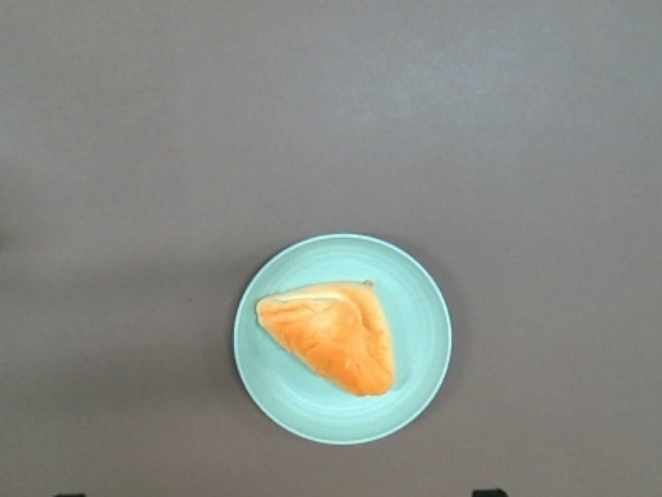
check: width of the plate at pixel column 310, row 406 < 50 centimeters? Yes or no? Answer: yes
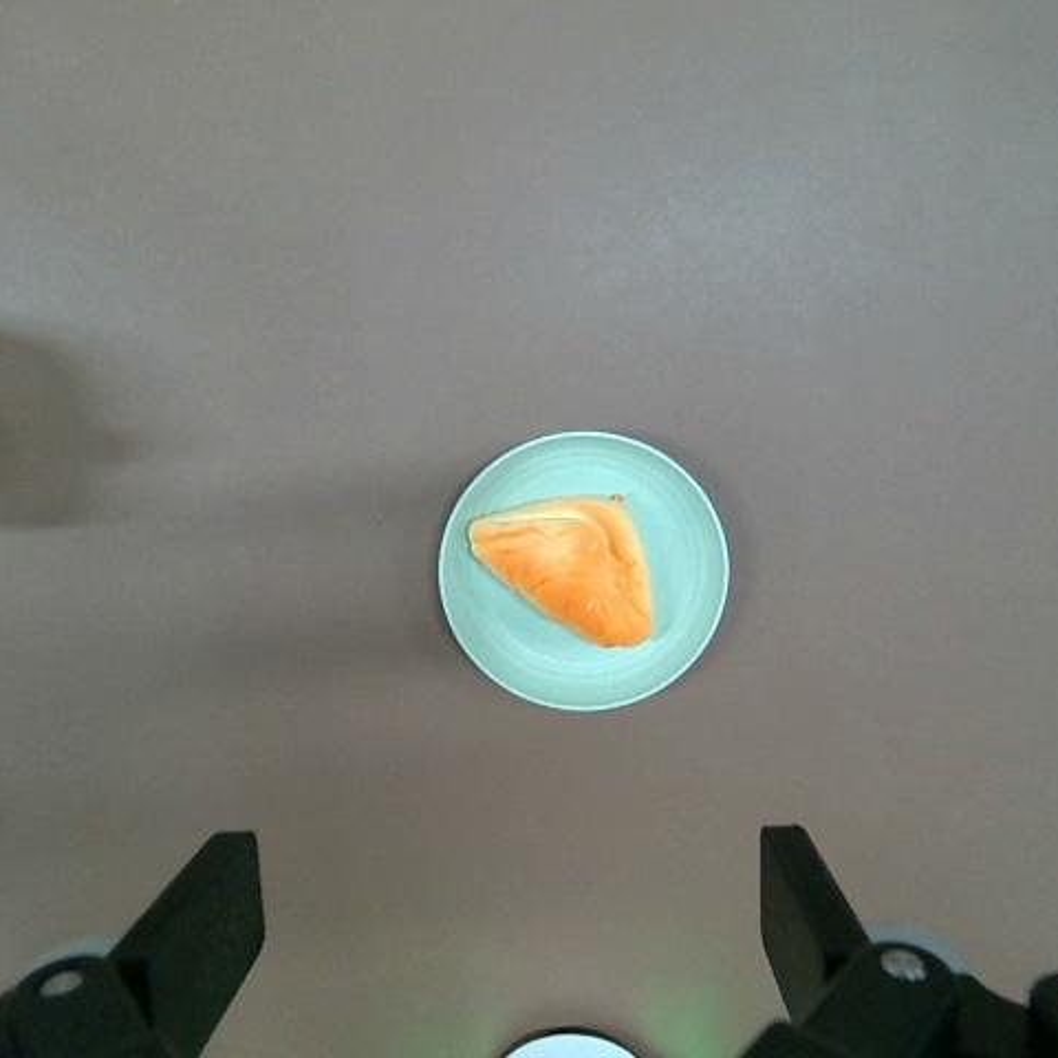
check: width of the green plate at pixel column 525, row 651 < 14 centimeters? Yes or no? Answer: no
